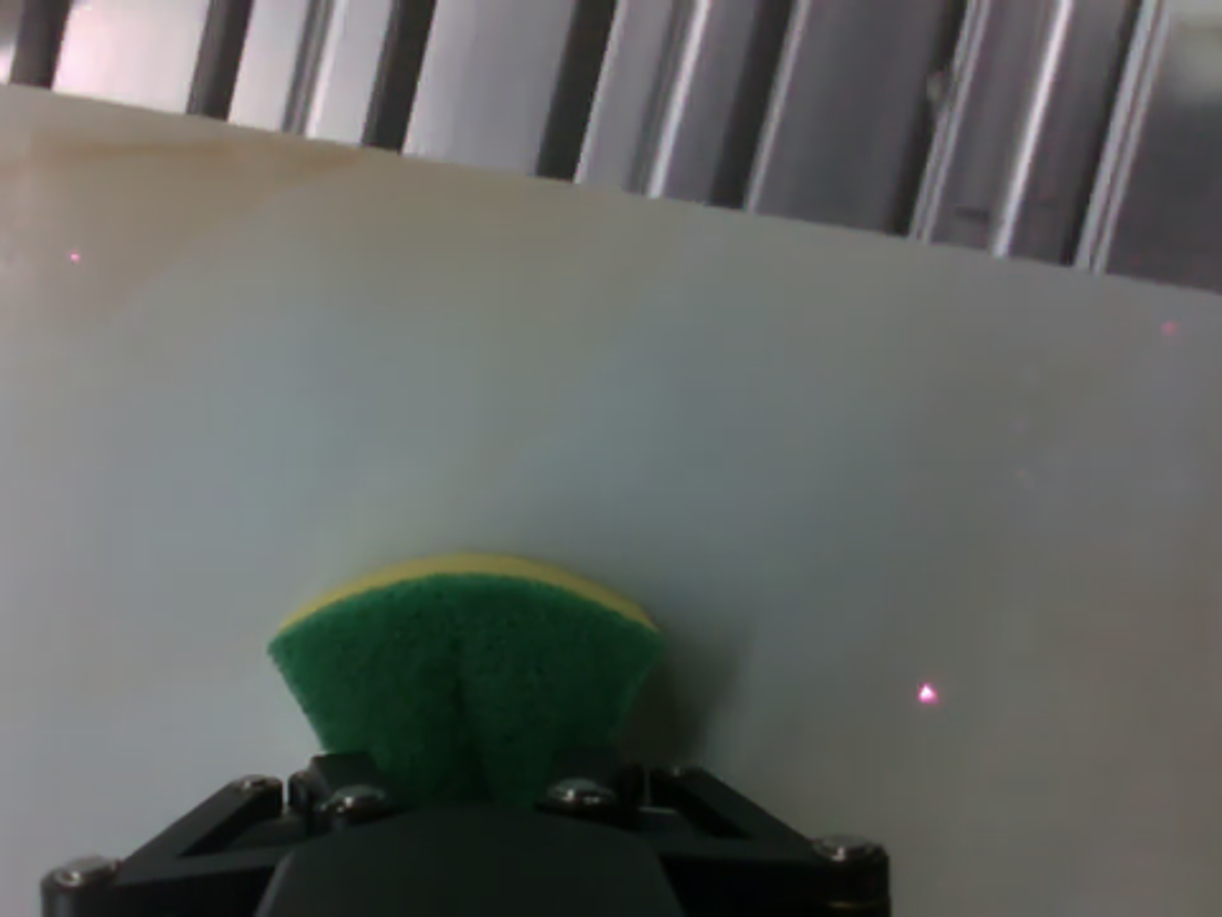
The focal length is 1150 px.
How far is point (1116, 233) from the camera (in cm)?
26.2
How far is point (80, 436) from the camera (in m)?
0.263
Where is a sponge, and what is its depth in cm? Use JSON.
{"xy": [464, 666], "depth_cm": 18.0}
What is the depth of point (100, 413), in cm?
26.2
